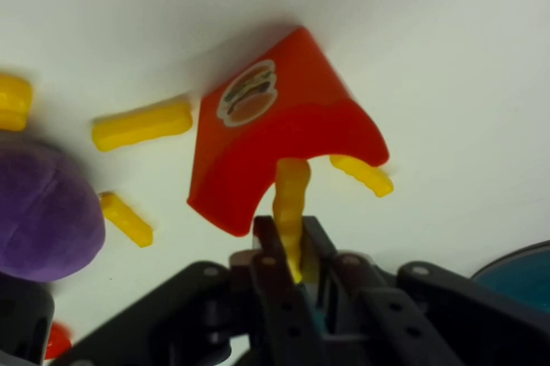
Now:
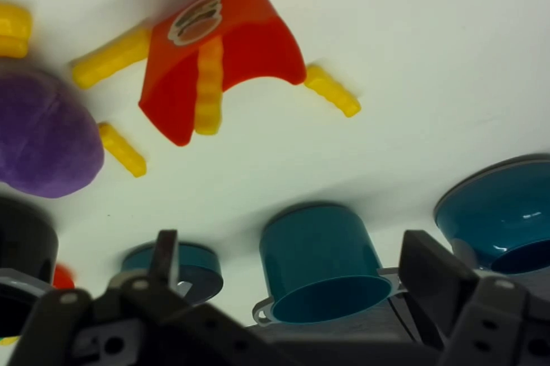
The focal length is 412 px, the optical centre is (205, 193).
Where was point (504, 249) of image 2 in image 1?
out of view
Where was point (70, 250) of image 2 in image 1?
[67, 309]
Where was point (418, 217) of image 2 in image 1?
hidden
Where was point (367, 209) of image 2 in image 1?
hidden
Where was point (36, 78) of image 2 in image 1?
[34, 153]
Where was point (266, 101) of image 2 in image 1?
hidden
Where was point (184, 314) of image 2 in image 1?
on the gripper
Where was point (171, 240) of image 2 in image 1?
on the gripper
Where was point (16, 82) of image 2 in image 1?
[10, 160]
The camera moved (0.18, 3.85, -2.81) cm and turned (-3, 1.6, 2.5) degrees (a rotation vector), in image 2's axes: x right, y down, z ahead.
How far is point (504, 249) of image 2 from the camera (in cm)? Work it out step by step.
Match in image 1: out of view, so can't triangulate
Estimated depth ~ 37.3 cm
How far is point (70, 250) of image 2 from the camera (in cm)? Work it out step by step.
Match in image 1: (67, 309)
Lens distortion: small
Corrected for the turn = (67, 309) rotated by (3, -1.6, -2.5) degrees = (61, 293)
Parallax in y = 293 - 250 = 43 px
Pixels from centre = 293 - 193 = 100 px
Depth = (focal length * move down - pixels from centre * move ahead) / parallax = (412 * 3.85 - 100 * (-2.81)) / 43 = (1586.2 - (-281)) / 43 = 1867.2 / 43 = 43.4 cm
